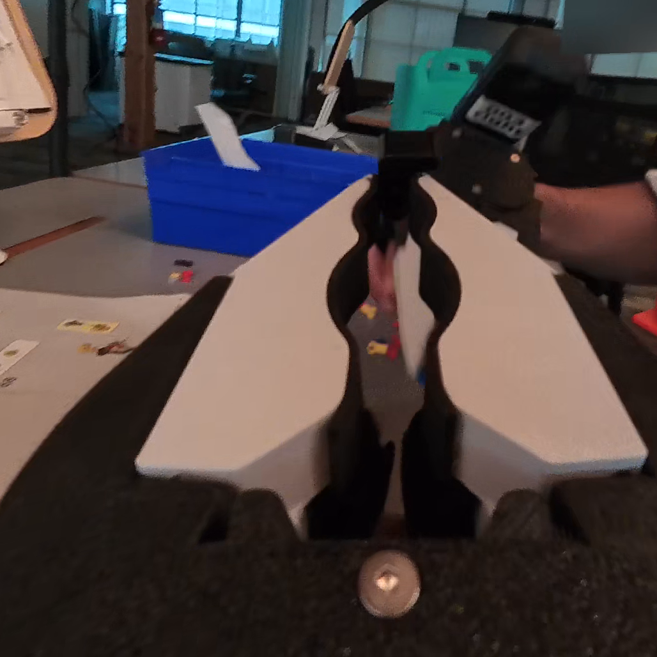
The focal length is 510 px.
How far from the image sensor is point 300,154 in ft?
2.353

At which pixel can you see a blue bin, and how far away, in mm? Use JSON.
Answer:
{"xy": [239, 195], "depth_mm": 550}

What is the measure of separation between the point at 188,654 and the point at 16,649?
0.018 meters

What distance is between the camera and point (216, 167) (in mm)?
538

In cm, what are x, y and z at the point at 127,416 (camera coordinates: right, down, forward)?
(-2.6, 1.0, 7.8)

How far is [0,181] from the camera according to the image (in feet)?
10.218

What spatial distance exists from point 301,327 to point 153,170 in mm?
532

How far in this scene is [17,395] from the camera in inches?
13.80

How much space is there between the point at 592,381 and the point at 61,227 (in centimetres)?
65.3

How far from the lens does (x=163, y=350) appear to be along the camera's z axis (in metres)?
0.086

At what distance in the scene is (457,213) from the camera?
10.8cm

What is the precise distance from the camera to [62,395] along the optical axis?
353 mm

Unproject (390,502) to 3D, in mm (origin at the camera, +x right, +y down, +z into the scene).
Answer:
(34, 84, 286)

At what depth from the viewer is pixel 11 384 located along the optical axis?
36.0 centimetres
